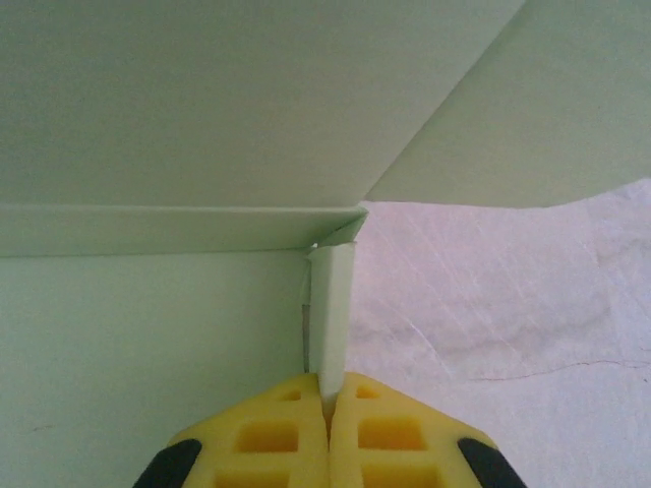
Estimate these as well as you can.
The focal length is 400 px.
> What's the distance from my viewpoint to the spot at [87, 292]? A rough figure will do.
10 cm
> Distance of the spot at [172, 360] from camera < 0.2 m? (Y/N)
Y
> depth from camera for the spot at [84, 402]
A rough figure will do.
10 cm
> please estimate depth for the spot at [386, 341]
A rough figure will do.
13 cm
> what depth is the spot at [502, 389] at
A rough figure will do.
15 cm
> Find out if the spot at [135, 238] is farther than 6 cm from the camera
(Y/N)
Y
